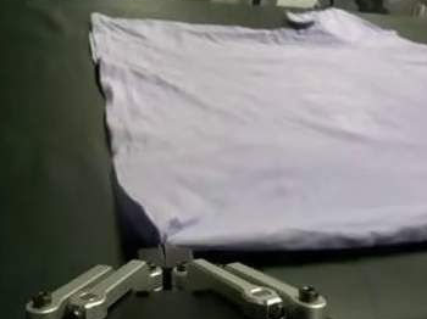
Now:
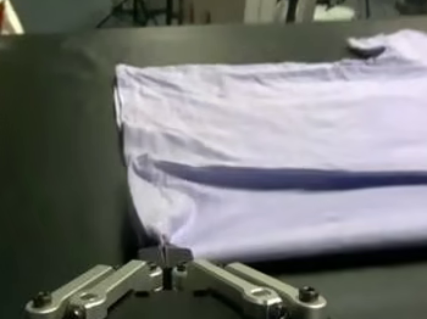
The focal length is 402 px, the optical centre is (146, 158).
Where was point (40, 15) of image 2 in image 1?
out of view
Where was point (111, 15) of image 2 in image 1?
out of view
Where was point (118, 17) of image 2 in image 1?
out of view
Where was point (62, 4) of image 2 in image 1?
out of view
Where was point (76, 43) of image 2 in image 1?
[42, 2]
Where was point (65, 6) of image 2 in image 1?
out of view
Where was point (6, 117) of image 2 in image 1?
out of view
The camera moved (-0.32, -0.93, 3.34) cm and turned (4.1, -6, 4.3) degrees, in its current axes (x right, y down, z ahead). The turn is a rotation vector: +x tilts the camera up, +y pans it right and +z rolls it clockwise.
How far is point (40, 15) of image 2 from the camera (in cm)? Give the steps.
In image 1: out of view, so can't triangulate
Depth by eye ≈ 363.8 cm
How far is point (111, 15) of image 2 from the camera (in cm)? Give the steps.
In image 1: out of view, so can't triangulate
Depth by eye ≈ 349.1 cm
